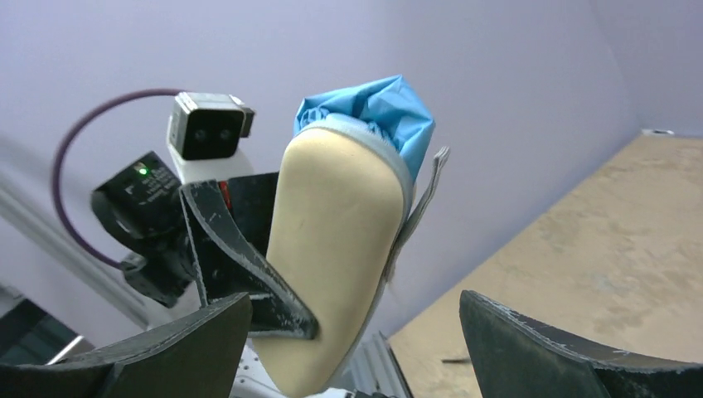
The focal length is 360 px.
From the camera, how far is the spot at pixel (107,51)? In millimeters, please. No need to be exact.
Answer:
572 mm from the camera.
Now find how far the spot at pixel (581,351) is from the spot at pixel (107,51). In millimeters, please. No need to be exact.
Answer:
The distance is about 726 mm.
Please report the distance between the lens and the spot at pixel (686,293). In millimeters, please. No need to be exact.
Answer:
Roughly 474 mm.
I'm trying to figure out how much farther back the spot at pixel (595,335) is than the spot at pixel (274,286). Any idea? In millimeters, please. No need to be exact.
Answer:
The gap is 304 mm.
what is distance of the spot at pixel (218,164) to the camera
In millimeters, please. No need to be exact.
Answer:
Looks like 265 mm.
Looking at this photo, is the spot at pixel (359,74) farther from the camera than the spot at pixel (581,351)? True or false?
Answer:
true
